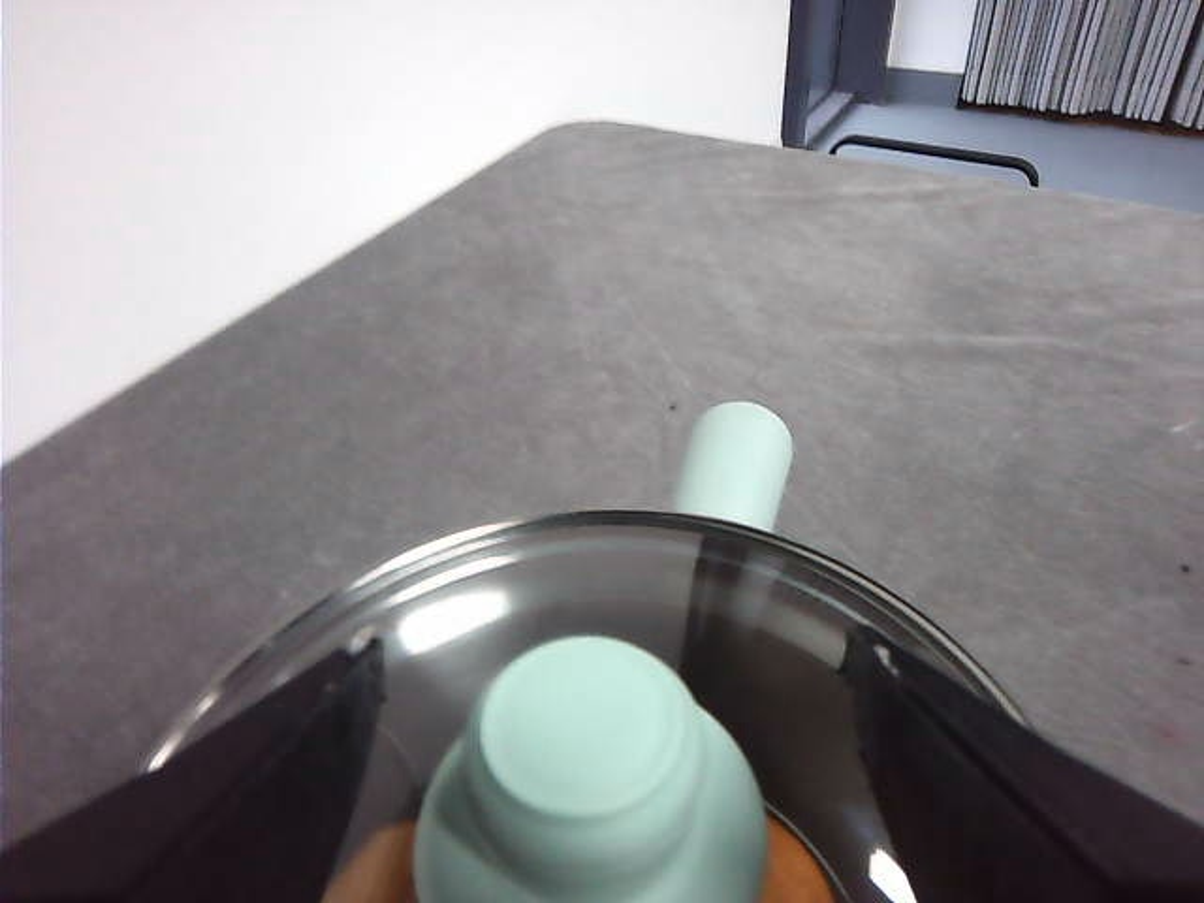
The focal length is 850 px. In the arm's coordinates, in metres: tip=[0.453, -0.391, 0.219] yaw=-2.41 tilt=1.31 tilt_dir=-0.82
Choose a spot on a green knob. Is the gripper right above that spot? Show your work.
Green knob: pixel (591, 783)
Going straight down, the gripper lands at: (623, 657)
Gap right in the image: about -0.005 m
Gap up in the image: about -0.021 m
Image right, in the arm's axes = (cos(yaw), sin(yaw)) = (cos(-2.41), sin(-2.41)) = (-0.744, -0.668)
Image up, in the arm's axes = (-sin(yaw), cos(yaw)) = (0.668, -0.744)
Move = gap right * image right + gap up * image up = -0.005 * (-0.744, -0.668) + (-0.021) * (0.668, -0.744) = (-0.010, 0.019) m
New position = tip + move = (0.453, -0.391) + (-0.010, 0.019) = (0.443, -0.372) m
Distance to move = sqrt((-0.010)^2 + 0.019^2) = 0.021 m
Lined up (within 0.02 m)? 0.021 >= 0.02, so no
